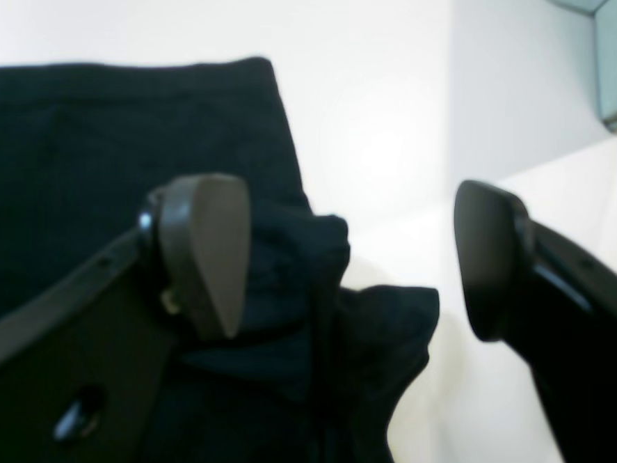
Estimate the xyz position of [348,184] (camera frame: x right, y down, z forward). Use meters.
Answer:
(0.024, -0.028, 0.223)

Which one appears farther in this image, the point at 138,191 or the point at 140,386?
the point at 138,191

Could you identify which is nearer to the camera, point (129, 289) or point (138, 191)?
point (129, 289)

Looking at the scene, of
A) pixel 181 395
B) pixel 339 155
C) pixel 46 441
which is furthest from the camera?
pixel 339 155

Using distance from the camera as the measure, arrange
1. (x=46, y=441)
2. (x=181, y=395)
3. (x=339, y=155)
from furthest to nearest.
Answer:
(x=339, y=155) > (x=181, y=395) > (x=46, y=441)

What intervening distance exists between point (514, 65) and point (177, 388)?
300mm

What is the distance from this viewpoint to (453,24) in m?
0.266

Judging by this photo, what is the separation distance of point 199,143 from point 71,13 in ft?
0.324

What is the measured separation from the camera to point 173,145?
21.2 centimetres

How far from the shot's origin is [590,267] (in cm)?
6.3

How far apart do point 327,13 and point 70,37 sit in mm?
148

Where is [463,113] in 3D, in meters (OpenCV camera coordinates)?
(0.105, -0.080, 0.249)

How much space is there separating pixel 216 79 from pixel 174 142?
4.6 centimetres

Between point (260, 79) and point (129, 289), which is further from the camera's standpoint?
point (260, 79)

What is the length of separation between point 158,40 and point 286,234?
137 mm

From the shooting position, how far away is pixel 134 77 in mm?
218

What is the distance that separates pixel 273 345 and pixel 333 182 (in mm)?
96

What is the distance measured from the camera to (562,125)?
26.2cm

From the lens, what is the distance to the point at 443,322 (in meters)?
0.211

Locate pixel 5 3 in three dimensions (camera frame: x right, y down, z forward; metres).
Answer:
(-0.157, -0.119, 0.216)

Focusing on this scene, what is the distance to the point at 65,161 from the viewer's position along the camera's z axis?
0.202 meters

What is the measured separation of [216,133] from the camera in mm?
218

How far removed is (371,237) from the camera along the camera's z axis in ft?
0.713
